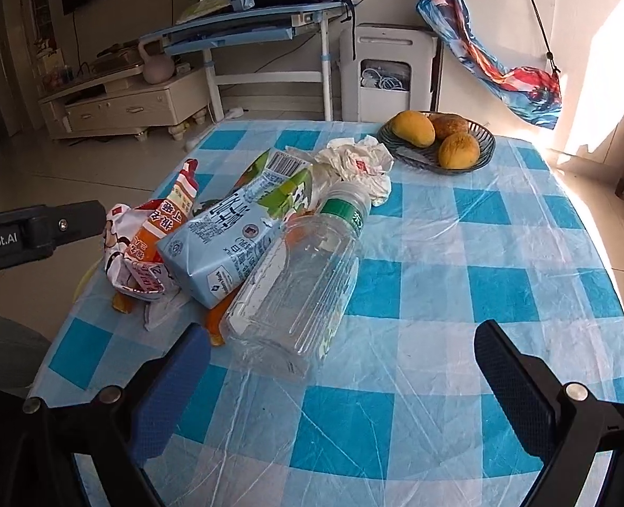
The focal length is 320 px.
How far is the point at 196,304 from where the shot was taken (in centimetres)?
24.2

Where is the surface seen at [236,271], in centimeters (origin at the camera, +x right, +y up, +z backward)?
(-4.8, -1.2, -20.3)

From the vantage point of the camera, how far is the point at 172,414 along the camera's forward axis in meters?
0.079

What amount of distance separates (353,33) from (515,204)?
1002mm

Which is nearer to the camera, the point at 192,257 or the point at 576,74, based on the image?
the point at 192,257

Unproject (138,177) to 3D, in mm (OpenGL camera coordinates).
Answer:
(-781, 325, -1265)

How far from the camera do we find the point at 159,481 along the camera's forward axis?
14.5 centimetres

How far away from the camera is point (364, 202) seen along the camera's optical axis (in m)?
0.252

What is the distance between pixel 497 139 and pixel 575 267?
240 mm

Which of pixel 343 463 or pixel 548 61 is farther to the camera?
pixel 548 61

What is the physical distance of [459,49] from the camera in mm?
848

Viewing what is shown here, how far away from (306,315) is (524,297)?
0.569 ft

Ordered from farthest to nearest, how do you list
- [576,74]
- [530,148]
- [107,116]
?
1. [107,116]
2. [576,74]
3. [530,148]

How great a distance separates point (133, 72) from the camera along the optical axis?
1258mm

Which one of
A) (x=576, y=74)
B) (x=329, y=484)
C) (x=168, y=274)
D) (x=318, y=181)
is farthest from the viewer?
(x=576, y=74)

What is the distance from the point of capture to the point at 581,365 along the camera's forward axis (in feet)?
0.524

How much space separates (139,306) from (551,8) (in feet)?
4.334

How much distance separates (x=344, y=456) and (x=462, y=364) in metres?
0.095

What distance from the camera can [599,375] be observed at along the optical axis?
149 millimetres

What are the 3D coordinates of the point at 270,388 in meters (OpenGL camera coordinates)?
(-0.028, -0.086, -0.193)

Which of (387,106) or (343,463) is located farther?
(387,106)

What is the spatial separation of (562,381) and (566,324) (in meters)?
0.051

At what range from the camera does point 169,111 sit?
52.16 inches
